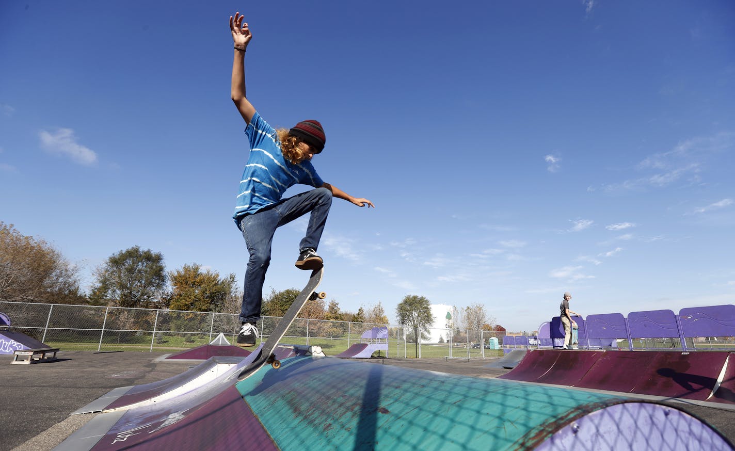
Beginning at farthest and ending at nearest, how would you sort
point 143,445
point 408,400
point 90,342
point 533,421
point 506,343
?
1. point 506,343
2. point 90,342
3. point 143,445
4. point 408,400
5. point 533,421

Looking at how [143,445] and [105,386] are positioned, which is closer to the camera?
[143,445]

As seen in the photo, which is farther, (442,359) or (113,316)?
(442,359)

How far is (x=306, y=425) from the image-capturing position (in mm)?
1673

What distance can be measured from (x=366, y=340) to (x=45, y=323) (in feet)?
59.5

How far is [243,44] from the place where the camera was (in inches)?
92.7

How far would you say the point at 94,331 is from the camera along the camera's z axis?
722 inches

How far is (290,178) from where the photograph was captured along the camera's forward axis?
2.79 meters

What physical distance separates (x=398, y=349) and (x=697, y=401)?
1991 centimetres

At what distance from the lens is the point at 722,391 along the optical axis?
5340 mm

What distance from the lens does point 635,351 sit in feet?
23.7

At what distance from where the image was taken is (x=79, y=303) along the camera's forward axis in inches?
1195

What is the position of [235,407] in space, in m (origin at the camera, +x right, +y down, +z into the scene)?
(-0.98, 1.34, 2.51)

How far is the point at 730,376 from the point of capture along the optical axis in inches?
211

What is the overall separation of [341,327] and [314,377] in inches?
868

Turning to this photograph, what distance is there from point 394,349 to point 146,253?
29274 millimetres

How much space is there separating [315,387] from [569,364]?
8.46 m

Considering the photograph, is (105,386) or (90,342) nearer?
(105,386)

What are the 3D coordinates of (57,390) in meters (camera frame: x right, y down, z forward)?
(-5.57, 2.97, 6.10)

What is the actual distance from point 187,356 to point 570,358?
12890mm

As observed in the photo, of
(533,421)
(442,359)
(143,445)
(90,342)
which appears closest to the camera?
(533,421)

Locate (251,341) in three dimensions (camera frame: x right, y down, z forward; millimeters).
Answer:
(-844, 848, 2477)

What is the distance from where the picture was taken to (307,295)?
2748 millimetres
